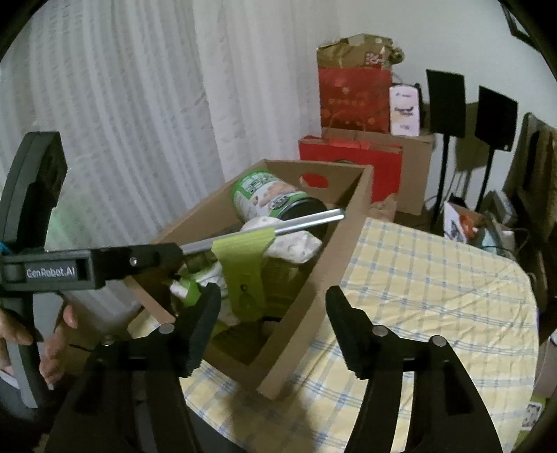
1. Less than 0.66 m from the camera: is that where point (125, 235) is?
yes
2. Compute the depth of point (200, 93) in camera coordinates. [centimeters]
Somewhere near 32.1 cm.
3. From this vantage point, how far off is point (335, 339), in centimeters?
Close to 21.1 cm.
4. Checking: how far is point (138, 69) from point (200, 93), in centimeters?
Roughly 15.3 cm in a straight line.
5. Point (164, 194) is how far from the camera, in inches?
The depth is 17.1 in.
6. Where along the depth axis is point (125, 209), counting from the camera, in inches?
I'd estimate 15.6 in.
